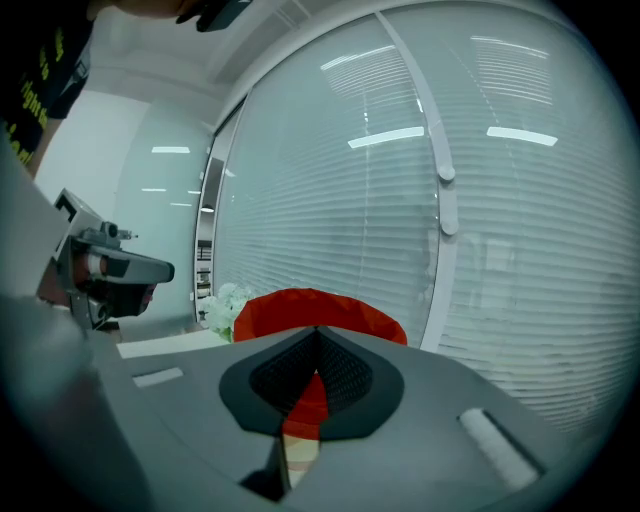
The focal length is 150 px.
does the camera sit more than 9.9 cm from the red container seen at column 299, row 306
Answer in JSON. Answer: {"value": true}
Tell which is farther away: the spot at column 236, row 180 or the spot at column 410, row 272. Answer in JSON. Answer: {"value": "spot at column 236, row 180"}
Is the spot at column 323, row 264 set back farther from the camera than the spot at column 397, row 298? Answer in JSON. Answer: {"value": true}
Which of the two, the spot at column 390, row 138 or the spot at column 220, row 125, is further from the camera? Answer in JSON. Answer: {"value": "spot at column 220, row 125"}
